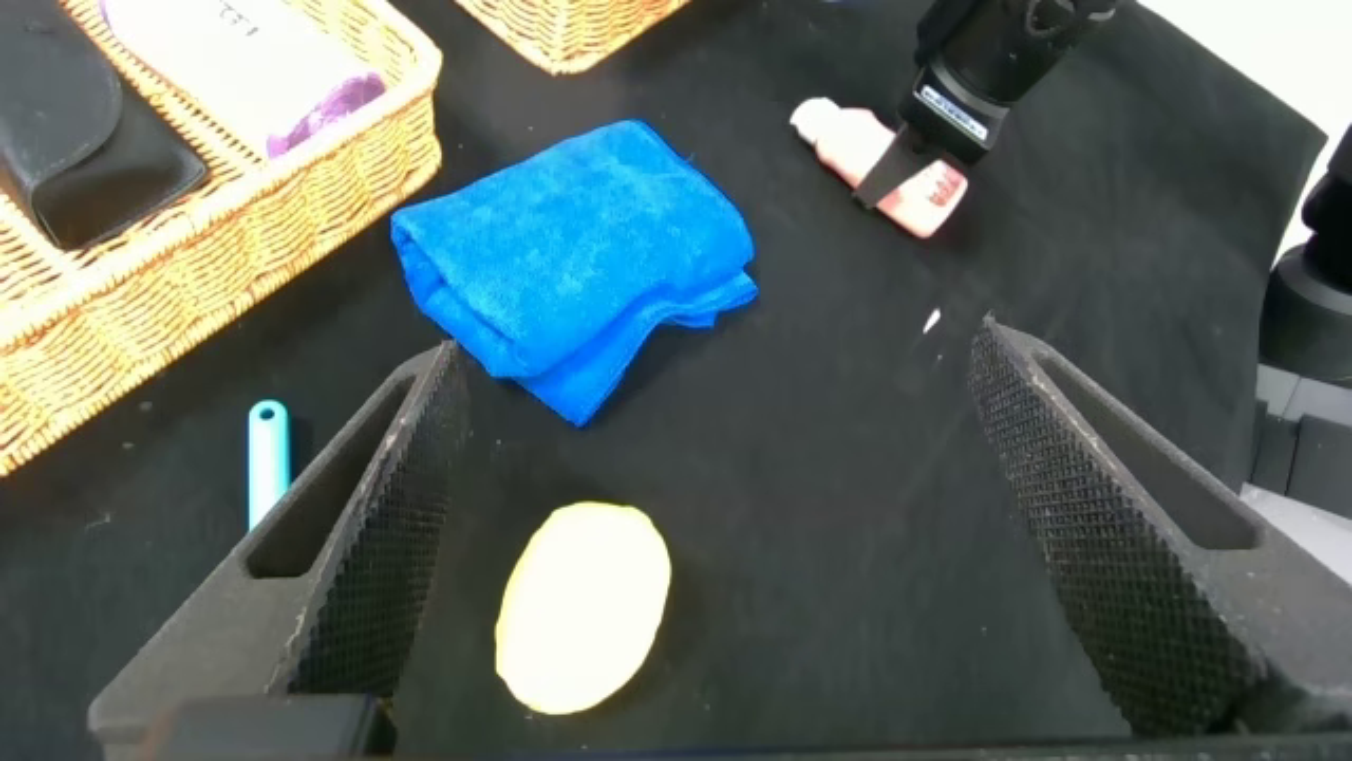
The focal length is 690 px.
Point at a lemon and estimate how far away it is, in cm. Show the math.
Pixel: (581, 605)
Edges: (555, 712), (610, 504)
Span in pixels = sqrt((610 - 555)^2 + (712 - 504)^2) = 215 px
True span ≈ 7.7 cm
Distance = focal length * true span / span in pixels = 690 * 7.7 / 215 = 24.7 cm
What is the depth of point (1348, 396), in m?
0.49
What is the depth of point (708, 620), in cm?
29.3
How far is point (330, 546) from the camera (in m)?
0.08
